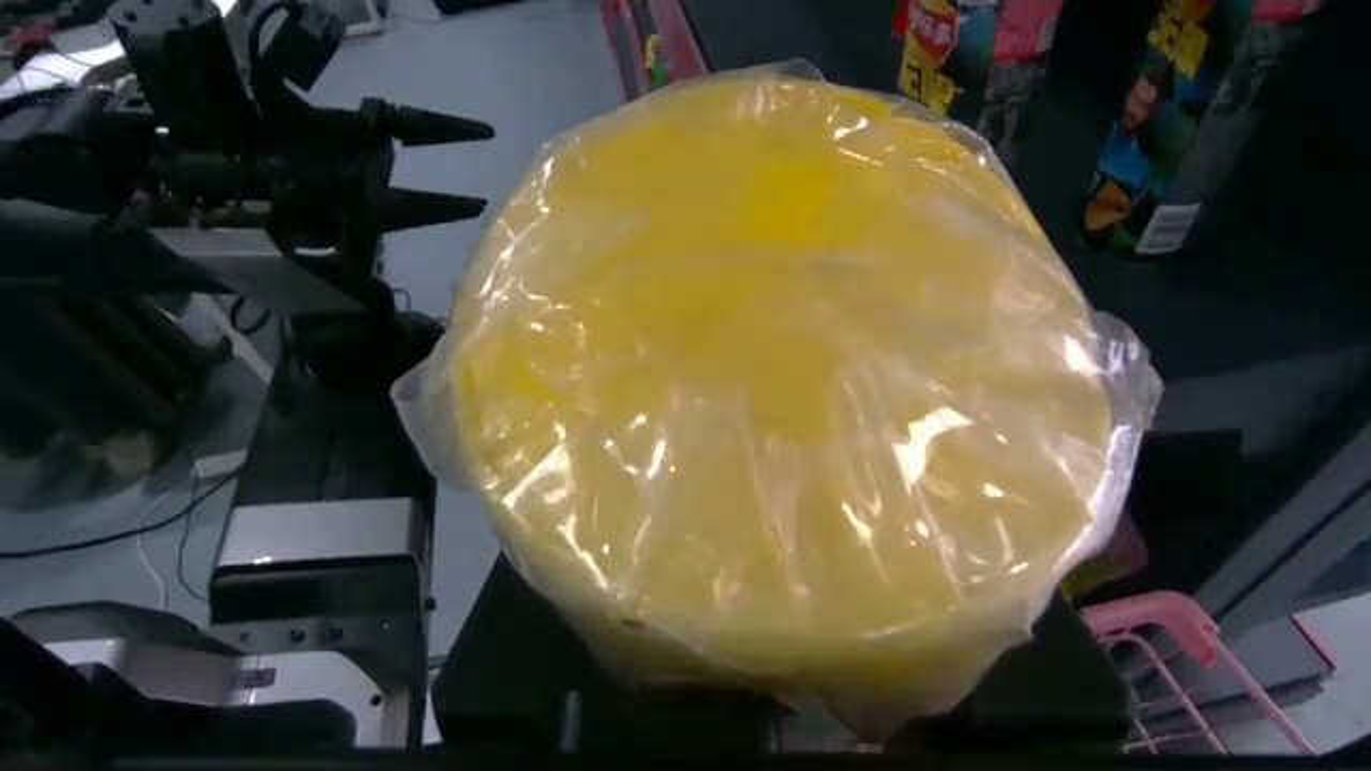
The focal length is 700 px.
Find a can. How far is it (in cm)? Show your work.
Pixel: (1222, 41)
Edge pixels: (1130, 83), (1244, 143)
Size in the image = sqrt((1244 - 1130)^2 + (143 - 83)^2) = 129 px
Physical size ≈ 6.1 cm
Distance from the camera = focal length * physical size / size in the image = 700 * 6.1 / 129 = 33.1 cm
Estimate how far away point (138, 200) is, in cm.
46.7
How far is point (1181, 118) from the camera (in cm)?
34.2
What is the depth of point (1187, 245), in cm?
42.8
